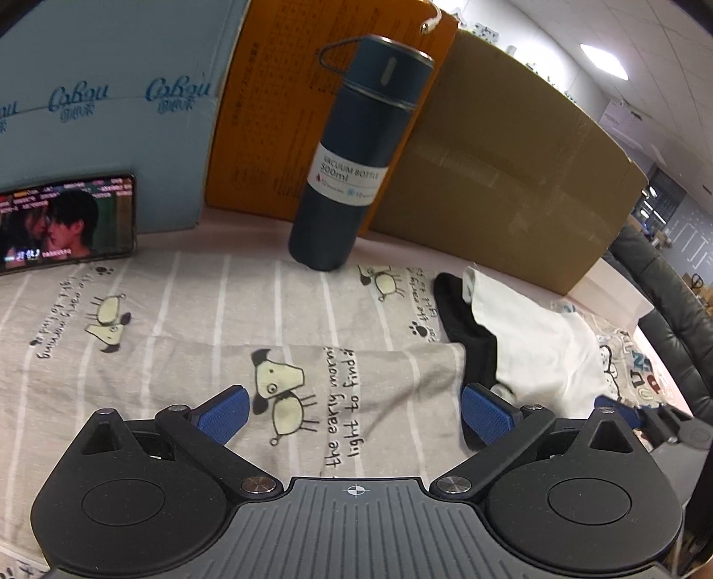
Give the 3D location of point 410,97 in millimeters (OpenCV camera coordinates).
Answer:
(41, -162, 220)

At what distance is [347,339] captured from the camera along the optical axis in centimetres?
27.4

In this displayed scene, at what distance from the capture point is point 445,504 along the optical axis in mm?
54

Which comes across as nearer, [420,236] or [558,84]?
[420,236]

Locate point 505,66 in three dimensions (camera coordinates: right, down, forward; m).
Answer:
(0.166, -0.269, 0.275)

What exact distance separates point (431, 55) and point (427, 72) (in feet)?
0.29

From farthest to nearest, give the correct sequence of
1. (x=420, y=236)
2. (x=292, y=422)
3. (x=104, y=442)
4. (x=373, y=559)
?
(x=420, y=236) → (x=292, y=422) → (x=104, y=442) → (x=373, y=559)

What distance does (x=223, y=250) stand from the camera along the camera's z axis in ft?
0.98

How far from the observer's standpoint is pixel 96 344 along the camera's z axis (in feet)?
0.57

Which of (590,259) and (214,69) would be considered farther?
(590,259)

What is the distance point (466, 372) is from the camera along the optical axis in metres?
0.27

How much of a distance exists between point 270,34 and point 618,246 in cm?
190.5

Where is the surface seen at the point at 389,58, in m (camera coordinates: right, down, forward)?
(0.023, -0.183, 0.196)

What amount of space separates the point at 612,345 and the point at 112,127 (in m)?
0.69

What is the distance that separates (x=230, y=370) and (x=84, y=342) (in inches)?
4.41

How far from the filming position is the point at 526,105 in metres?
0.31

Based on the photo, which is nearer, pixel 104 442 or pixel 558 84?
pixel 104 442

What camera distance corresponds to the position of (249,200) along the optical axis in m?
0.35

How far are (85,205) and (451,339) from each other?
0.36 m

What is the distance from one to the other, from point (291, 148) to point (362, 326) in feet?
0.65

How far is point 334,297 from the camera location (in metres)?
0.30

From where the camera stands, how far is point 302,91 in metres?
0.27

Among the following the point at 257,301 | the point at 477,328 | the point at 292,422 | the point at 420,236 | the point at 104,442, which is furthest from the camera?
the point at 420,236
